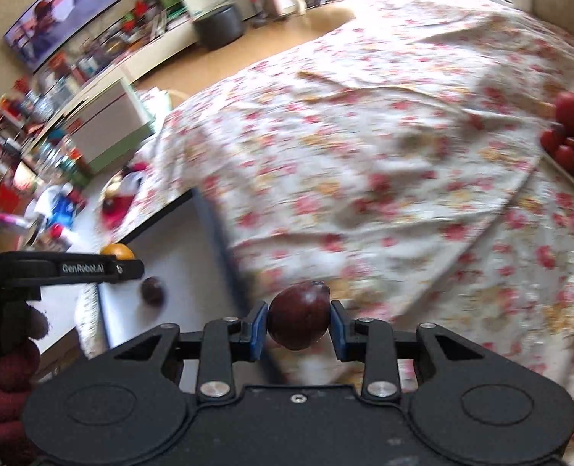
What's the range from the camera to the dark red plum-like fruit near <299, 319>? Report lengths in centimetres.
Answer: approximately 12 centimetres
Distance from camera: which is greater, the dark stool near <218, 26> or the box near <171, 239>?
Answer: the dark stool
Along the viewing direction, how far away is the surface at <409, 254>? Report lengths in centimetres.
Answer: approximately 26 centimetres
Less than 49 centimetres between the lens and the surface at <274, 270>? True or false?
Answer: true
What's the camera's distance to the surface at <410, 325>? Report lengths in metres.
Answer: approximately 0.23 metres
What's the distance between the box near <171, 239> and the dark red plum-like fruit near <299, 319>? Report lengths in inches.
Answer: approximately 12 inches
